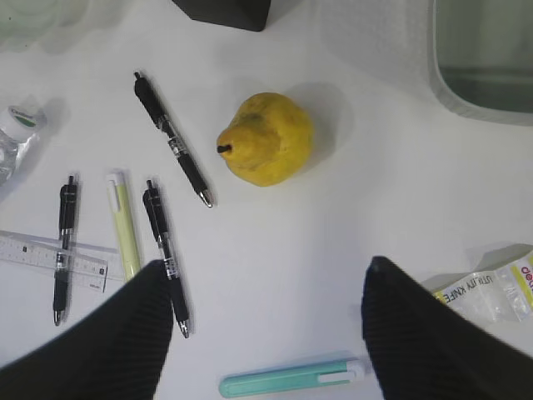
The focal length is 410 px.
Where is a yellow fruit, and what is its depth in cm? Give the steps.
Pixel: (265, 145)
Edges: (241, 178), (294, 104)
Apparent size = √((294 - 241)² + (178 - 104)²) = 91 px
True size ≈ 7.0 cm
Depth = focal length · true size / apparent size = 410 · 7.0 / 91 = 31.5 cm
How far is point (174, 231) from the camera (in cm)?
38.2
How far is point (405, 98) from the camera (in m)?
0.33
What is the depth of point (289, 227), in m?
0.35
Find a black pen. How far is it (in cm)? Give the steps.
Pixel: (145, 92)
Edges: (135, 75), (212, 202)
Apparent size = √((212 - 135)² + (202 - 75)²) = 149 px
True size ≈ 14.2 cm
Depth = focal length · true size / apparent size = 410 · 14.2 / 149 = 39.1 cm
